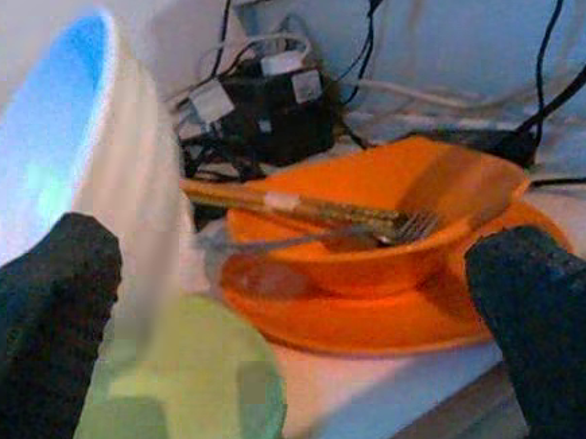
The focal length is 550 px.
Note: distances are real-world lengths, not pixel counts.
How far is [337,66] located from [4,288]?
0.65 meters

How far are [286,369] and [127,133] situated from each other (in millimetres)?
193

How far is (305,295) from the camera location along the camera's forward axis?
0.36m

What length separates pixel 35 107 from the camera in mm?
255

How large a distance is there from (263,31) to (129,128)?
0.68 metres

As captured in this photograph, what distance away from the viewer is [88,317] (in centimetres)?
8.2

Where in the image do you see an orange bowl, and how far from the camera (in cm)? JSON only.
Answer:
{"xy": [400, 174], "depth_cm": 42.7}

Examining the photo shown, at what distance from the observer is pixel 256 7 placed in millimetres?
787

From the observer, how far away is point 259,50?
768 millimetres

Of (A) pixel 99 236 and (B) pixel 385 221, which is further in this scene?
(B) pixel 385 221

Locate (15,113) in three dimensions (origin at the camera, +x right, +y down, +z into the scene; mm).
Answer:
(-139, -53, 258)

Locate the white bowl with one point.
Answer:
(57, 190)

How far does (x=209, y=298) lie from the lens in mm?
396

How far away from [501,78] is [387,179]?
0.495 feet

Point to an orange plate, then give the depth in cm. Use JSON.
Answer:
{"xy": [367, 322], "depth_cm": 32.1}

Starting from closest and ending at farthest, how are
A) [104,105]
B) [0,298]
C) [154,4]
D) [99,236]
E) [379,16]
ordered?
[0,298] < [99,236] < [104,105] < [379,16] < [154,4]

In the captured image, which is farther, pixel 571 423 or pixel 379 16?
pixel 379 16

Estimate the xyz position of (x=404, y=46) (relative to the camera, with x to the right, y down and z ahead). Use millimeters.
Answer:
(118, -184, 569)

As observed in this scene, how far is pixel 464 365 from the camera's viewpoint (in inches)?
11.10

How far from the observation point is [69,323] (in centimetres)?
7.5
